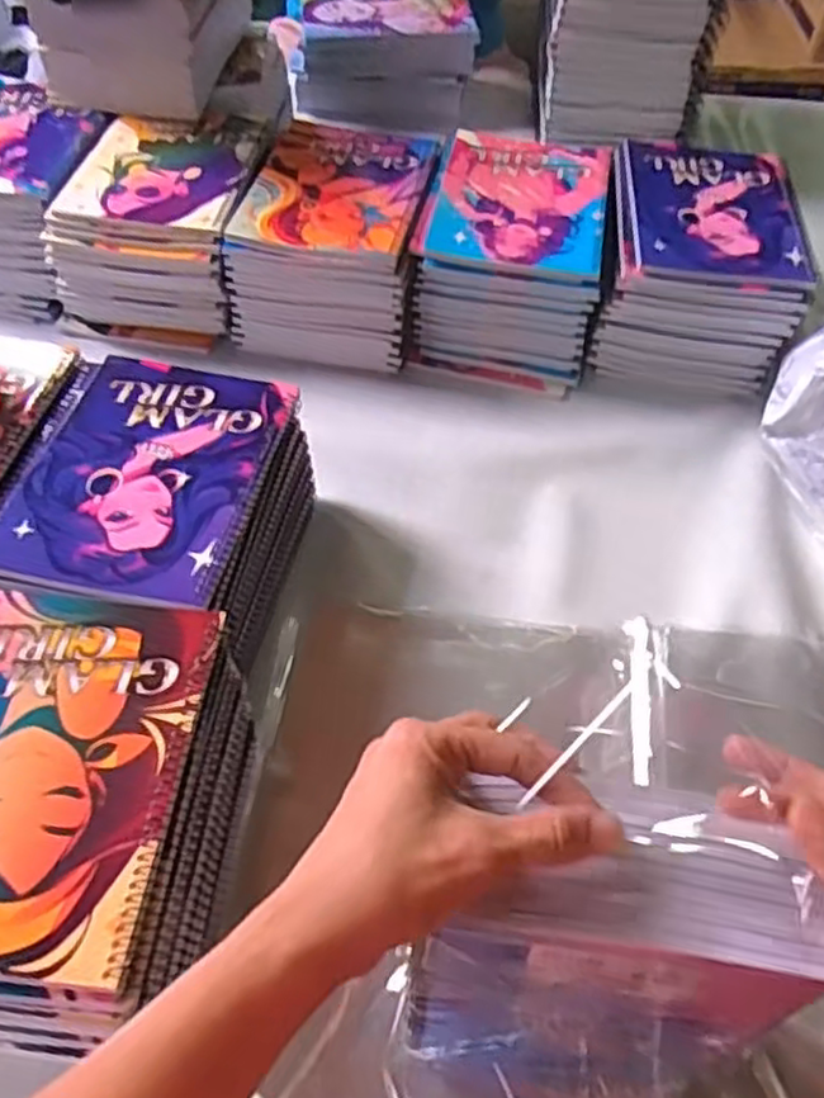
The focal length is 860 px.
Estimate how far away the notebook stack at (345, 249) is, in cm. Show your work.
Edge pixels: (345, 129), (304, 363)
True span: about 22.4 cm
Apparent span = sqrt((345 - 304)^2 + (363 - 129)^2) = 238 px
Depth = focal length * true span / apparent span = 860 * 22.4 / 238 = 80.9 cm
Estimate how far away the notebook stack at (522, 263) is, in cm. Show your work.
Edge pixels: (509, 135), (509, 388)
True span: about 23.8 cm
Apparent span = 388 - 135 = 253 px
Depth = focal length * true span / apparent span = 860 * 23.8 / 253 = 80.9 cm
